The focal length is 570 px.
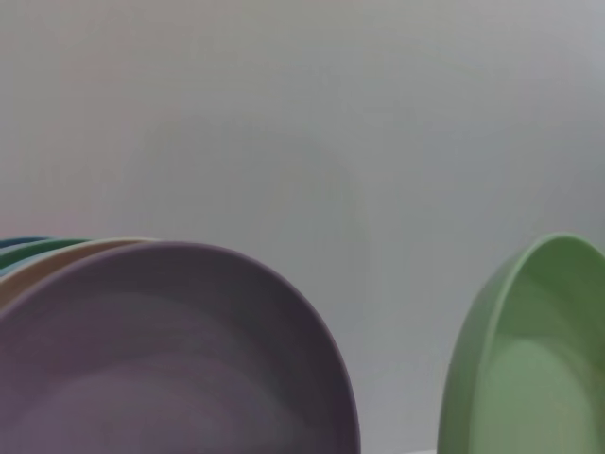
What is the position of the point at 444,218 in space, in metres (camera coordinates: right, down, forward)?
(0.143, -0.011, 0.557)

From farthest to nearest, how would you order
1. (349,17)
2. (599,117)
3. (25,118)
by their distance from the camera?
1. (599,117)
2. (349,17)
3. (25,118)

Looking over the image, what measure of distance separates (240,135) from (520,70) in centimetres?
31.2

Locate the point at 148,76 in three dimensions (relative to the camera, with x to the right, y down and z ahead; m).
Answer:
(-0.112, -0.116, 0.439)

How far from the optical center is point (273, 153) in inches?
18.98

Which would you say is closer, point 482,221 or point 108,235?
point 108,235

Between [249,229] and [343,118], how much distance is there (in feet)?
0.43

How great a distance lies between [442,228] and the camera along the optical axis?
1.825 ft

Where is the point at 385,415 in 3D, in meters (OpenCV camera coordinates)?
(0.082, 0.173, 0.537)

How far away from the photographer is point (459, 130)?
1.849 ft

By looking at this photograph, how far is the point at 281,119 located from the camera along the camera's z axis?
485 millimetres

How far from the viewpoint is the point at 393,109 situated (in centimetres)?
53.1

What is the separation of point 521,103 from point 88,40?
41.9 centimetres

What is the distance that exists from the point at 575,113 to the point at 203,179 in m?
0.42

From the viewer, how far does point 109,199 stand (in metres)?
0.43

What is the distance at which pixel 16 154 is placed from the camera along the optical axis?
0.40m

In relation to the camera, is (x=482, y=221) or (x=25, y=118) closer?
(x=25, y=118)

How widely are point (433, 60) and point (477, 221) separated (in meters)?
0.16

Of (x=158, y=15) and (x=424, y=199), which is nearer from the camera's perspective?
(x=158, y=15)

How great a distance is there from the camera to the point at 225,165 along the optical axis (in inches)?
18.29

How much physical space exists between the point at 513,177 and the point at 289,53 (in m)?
0.27

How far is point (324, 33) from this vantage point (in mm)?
499

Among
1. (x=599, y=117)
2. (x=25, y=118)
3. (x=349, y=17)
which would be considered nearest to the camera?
(x=25, y=118)
